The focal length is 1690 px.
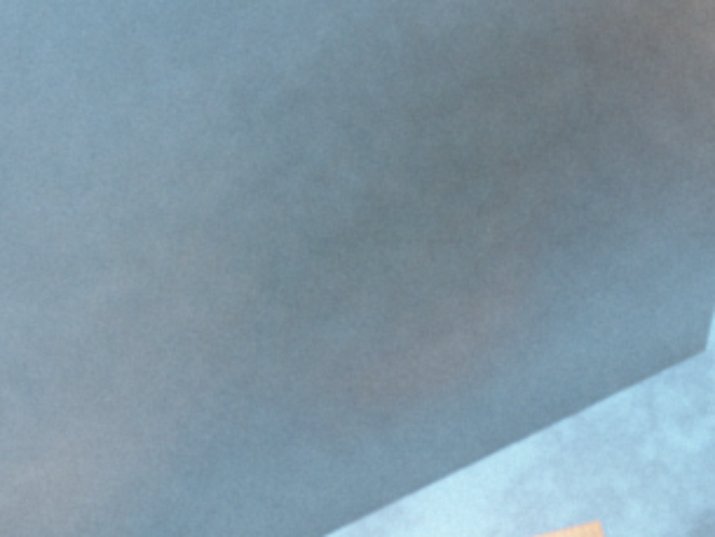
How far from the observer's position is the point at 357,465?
58.8cm

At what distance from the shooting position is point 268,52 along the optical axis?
36.8cm

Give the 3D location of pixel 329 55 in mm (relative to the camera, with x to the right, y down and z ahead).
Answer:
(-6, -48, 379)

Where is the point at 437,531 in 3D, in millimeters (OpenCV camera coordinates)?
(30, 98, 629)

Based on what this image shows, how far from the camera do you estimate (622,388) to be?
2.116ft

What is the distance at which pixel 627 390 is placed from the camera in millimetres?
648

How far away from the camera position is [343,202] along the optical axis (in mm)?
435

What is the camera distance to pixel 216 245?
425 mm

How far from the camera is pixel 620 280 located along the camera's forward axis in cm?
55.8

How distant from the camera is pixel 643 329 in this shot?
604 mm

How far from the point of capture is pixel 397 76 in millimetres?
398

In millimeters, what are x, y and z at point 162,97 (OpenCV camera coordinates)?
(-41, -37, 365)
